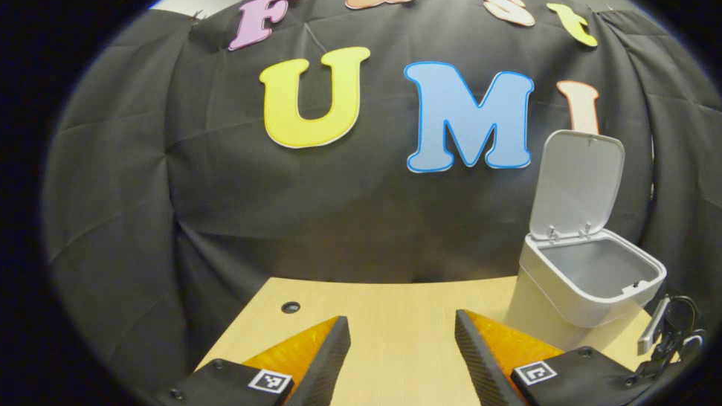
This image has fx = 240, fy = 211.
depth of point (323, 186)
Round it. ~24 inches
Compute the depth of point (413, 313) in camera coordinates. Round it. ~20 inches
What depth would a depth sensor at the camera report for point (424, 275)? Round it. ~25 inches
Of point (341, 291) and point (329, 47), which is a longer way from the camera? Point (341, 291)
